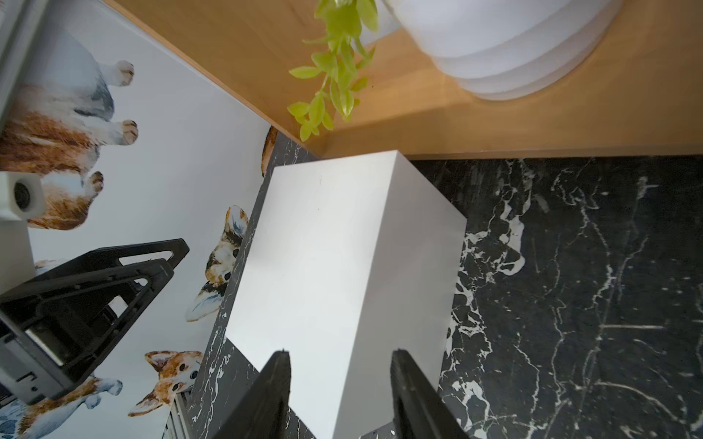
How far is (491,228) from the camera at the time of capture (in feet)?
0.783

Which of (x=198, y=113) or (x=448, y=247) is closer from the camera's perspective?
(x=448, y=247)

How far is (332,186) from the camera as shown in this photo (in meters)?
0.191

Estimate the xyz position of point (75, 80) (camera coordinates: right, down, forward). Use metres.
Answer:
(-0.467, -0.234, 0.434)

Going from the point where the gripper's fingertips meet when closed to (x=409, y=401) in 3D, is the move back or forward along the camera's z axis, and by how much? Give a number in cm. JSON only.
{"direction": "back", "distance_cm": 2.5}

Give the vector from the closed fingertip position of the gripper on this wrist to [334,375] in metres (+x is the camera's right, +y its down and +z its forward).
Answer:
(-0.005, 0.033, 0.048)

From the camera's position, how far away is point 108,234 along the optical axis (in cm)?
49.6

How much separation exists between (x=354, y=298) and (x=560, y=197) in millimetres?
200

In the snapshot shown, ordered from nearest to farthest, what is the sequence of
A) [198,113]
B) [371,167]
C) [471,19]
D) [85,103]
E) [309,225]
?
[471,19], [371,167], [309,225], [85,103], [198,113]

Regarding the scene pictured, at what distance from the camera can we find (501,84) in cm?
16.5

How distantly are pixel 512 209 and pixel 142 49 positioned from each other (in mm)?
679

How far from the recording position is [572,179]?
8.17 inches

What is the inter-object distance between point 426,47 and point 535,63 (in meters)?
0.064

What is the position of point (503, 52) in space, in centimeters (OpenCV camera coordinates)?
(9.1, -8.8, 13.7)

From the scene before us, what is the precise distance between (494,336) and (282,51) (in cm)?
33.2

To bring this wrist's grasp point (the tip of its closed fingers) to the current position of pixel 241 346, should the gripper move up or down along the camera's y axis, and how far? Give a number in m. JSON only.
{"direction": "down", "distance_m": 0.052}

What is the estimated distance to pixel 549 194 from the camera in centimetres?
21.5

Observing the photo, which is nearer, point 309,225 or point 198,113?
point 309,225

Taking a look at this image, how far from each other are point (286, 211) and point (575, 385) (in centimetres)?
25.5

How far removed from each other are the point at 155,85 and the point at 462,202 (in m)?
0.615

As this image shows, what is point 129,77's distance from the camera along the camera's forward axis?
0.478 metres

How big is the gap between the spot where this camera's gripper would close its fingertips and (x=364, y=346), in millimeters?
59

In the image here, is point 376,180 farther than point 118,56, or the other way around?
point 118,56

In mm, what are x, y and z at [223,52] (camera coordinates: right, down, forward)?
(-104, -142, 219)

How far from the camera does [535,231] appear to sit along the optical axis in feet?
0.705

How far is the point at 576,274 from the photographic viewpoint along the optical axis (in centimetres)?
19.1

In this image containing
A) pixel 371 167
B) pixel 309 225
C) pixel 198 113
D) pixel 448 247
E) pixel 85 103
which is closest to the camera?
pixel 371 167
